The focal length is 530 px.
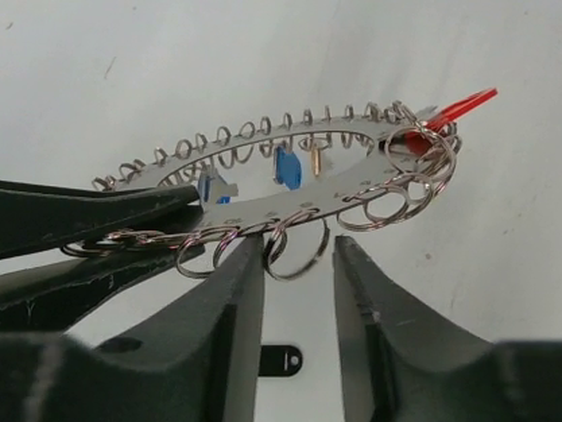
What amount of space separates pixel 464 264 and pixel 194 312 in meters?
0.32

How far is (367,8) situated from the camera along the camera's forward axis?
1.488 ft

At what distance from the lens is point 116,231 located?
15.6 centimetres

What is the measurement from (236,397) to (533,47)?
409mm

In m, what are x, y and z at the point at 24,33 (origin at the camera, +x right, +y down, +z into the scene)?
(-0.263, -0.183, 0.541)

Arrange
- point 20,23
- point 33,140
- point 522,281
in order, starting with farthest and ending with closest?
point 20,23
point 33,140
point 522,281

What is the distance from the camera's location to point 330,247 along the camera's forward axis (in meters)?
0.40

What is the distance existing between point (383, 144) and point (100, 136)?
0.35 m

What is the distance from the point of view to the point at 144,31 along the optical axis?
1.657 ft

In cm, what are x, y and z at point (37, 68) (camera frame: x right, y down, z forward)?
(-24.1, -14.2, 52.3)

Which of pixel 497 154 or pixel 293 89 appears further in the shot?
pixel 293 89

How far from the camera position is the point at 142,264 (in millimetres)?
157

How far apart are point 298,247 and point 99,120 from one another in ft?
0.74

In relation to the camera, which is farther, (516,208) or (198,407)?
(516,208)

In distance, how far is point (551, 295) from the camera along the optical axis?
13.92 inches

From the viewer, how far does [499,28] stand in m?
0.42

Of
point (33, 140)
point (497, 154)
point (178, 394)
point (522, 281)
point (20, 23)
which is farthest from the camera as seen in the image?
point (20, 23)

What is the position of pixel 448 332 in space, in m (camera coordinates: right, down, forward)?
(0.026, 0.019, 0.082)

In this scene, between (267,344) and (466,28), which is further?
(466,28)

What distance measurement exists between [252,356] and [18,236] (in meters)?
0.06

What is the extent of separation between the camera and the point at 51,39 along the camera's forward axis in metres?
0.53

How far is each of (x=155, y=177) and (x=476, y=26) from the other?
0.32 meters

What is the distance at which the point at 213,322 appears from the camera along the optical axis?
87mm
